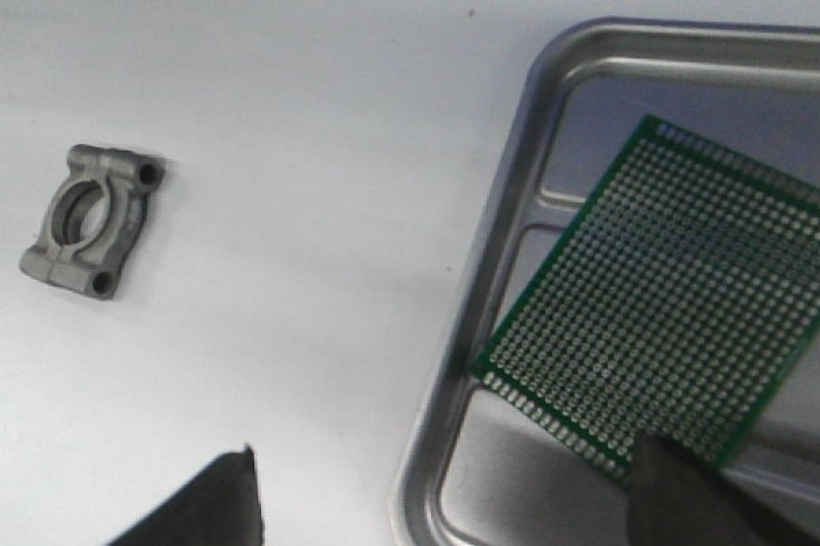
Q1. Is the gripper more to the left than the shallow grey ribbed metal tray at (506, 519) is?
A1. Yep.

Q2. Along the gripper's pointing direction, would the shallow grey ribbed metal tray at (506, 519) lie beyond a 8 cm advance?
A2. Nope.

